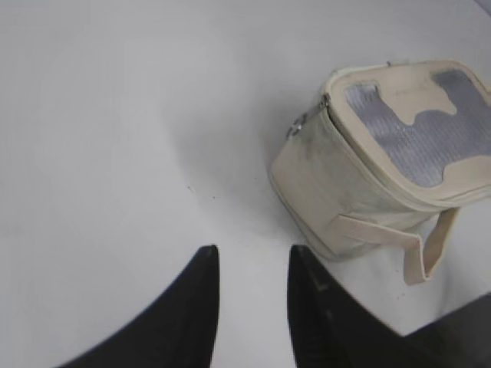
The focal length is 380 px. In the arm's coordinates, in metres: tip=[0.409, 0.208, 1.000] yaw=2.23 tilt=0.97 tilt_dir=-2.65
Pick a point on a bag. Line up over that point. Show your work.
Bag: at (330, 185)
Going straight down, the gripper lands at: (183, 365)
Error right in the image ≈ 0.103 m
Error up in the image ≈ 0.131 m
Image right, in the arm's axes = (cos(yaw), sin(yaw)) = (cos(2.23), sin(2.23)) = (-0.612, 0.790)
Image up, in the arm's axes = (-sin(yaw), cos(yaw)) = (-0.790, -0.612)
Move = error right × image right + error up × image up = 0.103 × (-0.612, 0.790) + 0.131 × (-0.790, -0.612) = (-0.167, 0.001) m
New position = tip + move = (0.409, 0.208) + (-0.167, 0.001) = (0.242, 0.209) m
Distance to move = √((-0.167)² + 0.001²) = 0.167 m
Already lined up (within 0.02 m)? 0.167 ≥ 0.02, so no
